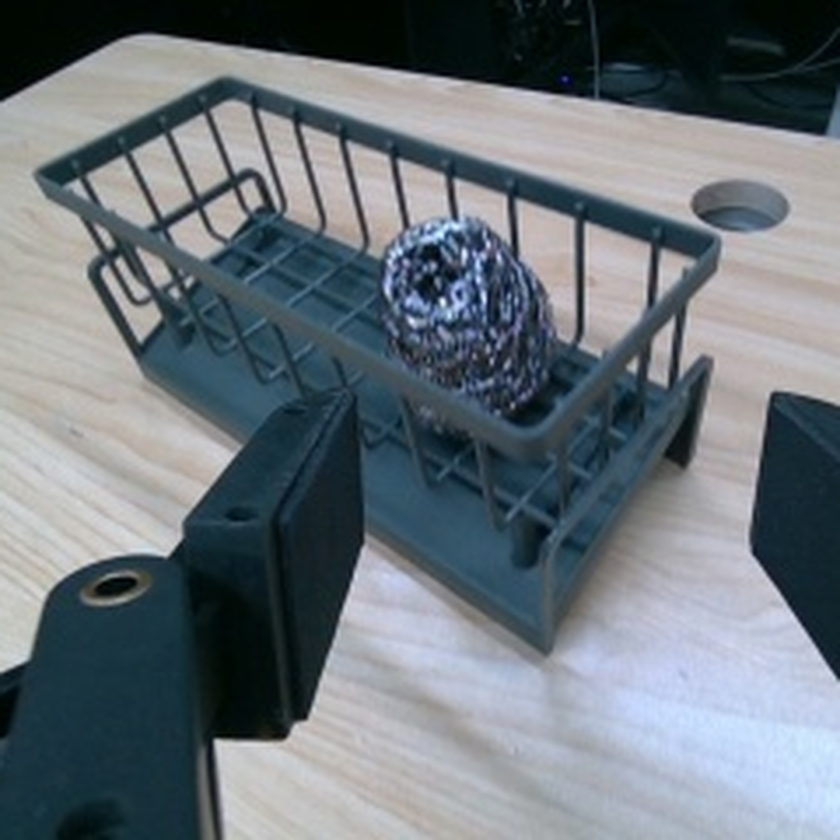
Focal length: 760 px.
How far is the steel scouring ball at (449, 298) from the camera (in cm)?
22.9
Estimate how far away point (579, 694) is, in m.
0.232
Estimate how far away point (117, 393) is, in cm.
34.4
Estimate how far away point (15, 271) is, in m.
0.421
